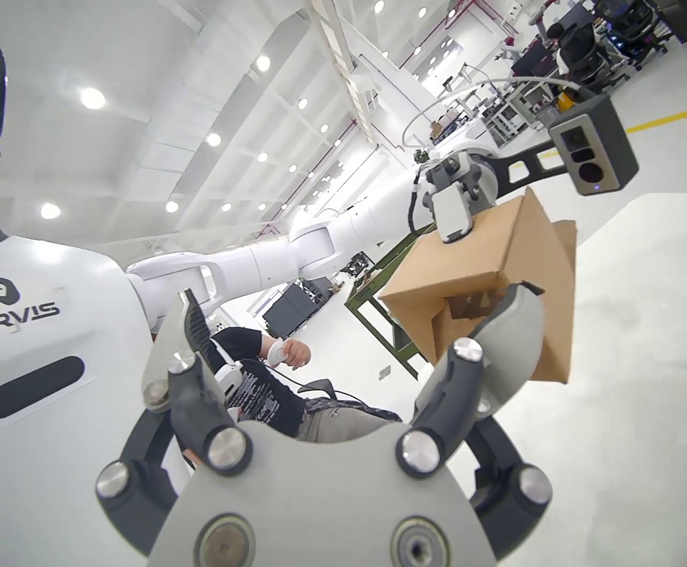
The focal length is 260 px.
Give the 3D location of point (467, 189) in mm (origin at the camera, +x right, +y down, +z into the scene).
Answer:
(105, -64, 190)

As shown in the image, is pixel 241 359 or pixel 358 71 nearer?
pixel 241 359

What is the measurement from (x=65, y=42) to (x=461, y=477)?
14.378ft

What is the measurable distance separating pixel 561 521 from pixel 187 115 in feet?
16.314

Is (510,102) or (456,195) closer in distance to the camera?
(456,195)

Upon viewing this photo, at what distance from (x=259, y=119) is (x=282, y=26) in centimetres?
149.5

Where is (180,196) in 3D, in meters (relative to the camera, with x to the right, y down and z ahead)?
(-2.691, -1.423, 4.662)

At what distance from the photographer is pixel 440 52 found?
570.9 centimetres

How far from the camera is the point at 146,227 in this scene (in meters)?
4.566

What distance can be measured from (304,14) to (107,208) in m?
4.421

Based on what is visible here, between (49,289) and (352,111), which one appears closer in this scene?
(49,289)

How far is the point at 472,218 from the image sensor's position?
172 mm

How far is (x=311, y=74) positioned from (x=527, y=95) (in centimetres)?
387.9

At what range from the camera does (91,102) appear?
2866 millimetres

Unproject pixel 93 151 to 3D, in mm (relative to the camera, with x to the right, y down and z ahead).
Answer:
(-3062, -1613, 3236)

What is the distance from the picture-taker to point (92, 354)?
228 millimetres

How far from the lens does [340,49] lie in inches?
185.51

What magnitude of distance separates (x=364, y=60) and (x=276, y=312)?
18.953 feet

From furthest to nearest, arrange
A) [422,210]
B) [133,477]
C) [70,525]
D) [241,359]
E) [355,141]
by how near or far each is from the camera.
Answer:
[355,141]
[241,359]
[422,210]
[70,525]
[133,477]

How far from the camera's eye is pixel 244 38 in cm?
359.9

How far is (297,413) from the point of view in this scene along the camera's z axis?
87.0cm

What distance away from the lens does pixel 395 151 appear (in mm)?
5842

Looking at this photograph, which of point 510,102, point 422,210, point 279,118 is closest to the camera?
point 422,210
